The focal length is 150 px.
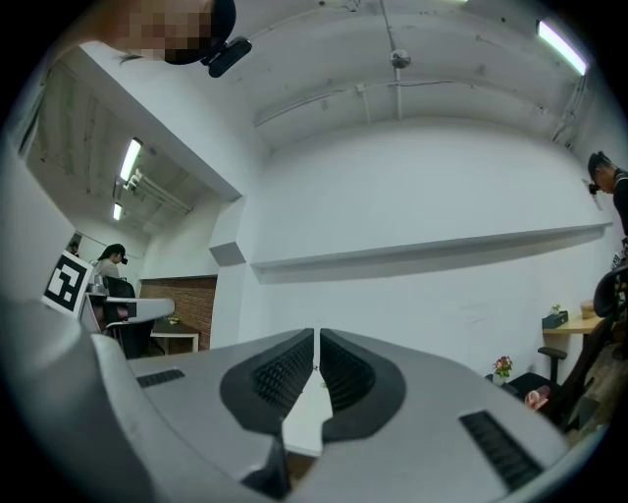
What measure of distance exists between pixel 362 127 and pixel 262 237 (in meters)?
1.73

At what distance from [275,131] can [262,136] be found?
0.20 metres

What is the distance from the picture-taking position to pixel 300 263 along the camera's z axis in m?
1.22

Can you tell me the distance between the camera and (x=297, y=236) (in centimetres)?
115.5

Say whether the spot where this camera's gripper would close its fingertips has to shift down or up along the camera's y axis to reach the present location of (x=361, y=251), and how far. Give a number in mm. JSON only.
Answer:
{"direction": "up", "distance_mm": 73}

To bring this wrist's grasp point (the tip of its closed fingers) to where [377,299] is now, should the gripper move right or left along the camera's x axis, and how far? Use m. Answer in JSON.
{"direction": "right", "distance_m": 0.419}

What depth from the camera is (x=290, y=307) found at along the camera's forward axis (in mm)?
1135

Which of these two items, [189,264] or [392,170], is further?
[189,264]

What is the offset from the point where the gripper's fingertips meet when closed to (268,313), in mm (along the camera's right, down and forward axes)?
(-399, 456, 1076)

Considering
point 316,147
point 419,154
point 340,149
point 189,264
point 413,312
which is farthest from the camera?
point 189,264

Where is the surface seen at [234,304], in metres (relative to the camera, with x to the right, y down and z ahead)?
(-0.688, 0.419, 1.119)

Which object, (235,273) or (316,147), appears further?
(316,147)

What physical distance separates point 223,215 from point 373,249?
57.25 inches

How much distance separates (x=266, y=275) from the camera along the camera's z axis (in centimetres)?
132.7

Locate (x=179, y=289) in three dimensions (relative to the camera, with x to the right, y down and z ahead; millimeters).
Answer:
(-2293, 590, 1928)

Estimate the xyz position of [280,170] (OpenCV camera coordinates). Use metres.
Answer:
(-0.427, -0.994, 1.604)

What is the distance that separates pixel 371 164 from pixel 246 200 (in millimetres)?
1196

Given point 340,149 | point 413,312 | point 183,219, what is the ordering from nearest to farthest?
point 413,312, point 340,149, point 183,219

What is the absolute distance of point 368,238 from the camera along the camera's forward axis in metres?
0.95

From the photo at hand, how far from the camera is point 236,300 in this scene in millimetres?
1118

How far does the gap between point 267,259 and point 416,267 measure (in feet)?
3.70

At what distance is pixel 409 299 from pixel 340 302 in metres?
0.47

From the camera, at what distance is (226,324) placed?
1.08 m

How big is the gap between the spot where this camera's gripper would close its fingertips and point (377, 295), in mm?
969

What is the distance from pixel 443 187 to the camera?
86.3cm

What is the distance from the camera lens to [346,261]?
1.11m
